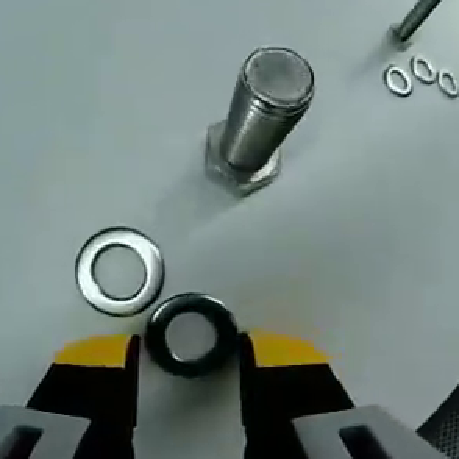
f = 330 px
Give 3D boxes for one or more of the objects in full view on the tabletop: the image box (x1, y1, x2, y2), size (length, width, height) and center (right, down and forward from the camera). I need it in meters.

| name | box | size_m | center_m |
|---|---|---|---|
| large silver bolt | [206, 47, 314, 195] | [0.030, 0.023, 0.066] | [0.007, -0.030, 0.104] |

